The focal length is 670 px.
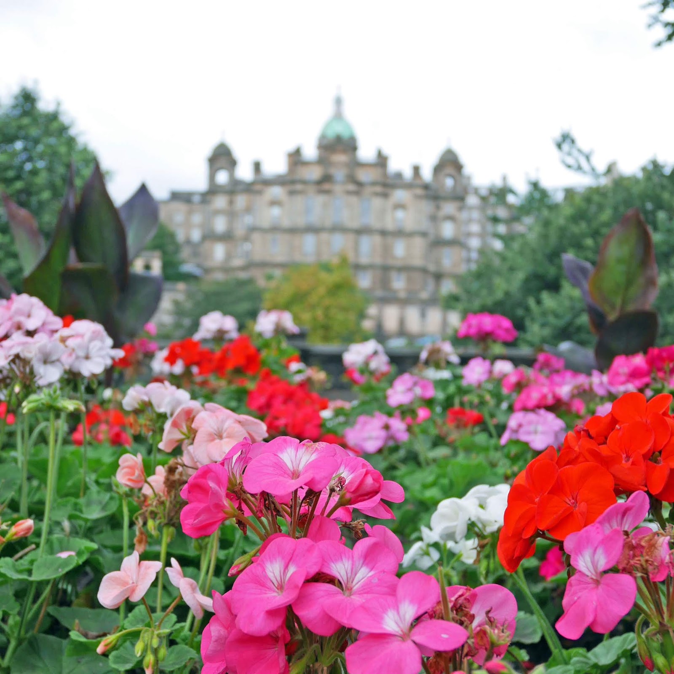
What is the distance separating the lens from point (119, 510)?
61.9 inches

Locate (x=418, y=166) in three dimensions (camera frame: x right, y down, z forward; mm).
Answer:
(7117, -14877, 58062)

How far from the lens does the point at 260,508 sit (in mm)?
719

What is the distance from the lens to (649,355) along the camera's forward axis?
238 cm

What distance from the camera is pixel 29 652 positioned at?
1.21m

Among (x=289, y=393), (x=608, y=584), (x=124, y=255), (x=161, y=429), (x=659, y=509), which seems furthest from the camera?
(x=124, y=255)

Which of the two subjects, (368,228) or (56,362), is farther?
(368,228)

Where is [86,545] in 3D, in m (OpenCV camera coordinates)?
(-0.49, 0.40, 1.29)

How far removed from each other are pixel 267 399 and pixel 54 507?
151 cm

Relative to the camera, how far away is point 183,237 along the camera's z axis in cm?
6531

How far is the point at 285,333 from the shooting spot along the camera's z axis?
17.1 ft

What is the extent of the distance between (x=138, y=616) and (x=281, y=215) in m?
56.2

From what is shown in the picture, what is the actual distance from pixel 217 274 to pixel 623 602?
2340 inches

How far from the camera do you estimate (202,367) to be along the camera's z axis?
3525 mm

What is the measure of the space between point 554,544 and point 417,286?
55305mm

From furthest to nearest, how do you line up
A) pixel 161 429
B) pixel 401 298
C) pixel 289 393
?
pixel 401 298, pixel 289 393, pixel 161 429

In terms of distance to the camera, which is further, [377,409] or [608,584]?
[377,409]

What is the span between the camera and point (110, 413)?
302 cm

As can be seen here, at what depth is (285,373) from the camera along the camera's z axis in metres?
4.55

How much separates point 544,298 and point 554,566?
7.21 metres

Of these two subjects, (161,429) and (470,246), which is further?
(470,246)

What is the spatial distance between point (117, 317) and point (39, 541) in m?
2.41

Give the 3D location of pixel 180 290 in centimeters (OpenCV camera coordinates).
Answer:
(-1154, -342, 4891)
